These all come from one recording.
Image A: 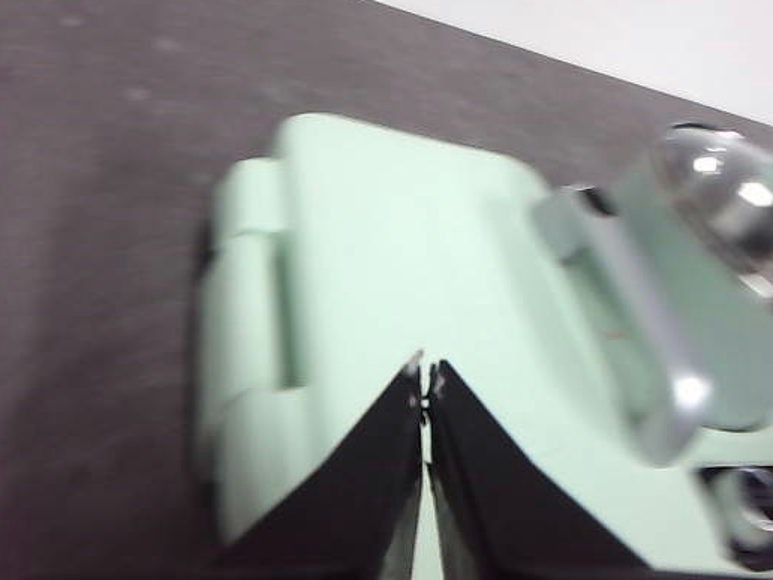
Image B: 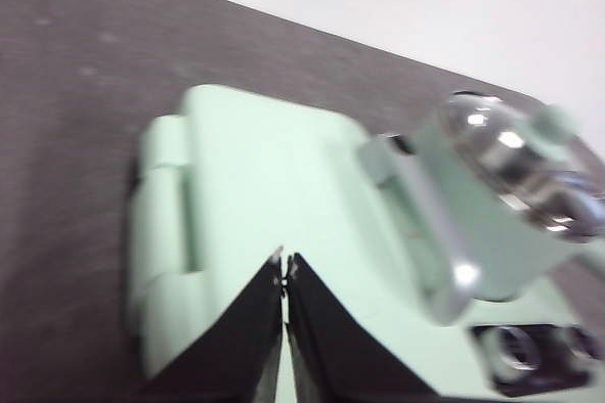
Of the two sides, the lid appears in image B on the right.
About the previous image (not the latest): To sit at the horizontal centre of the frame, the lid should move left.
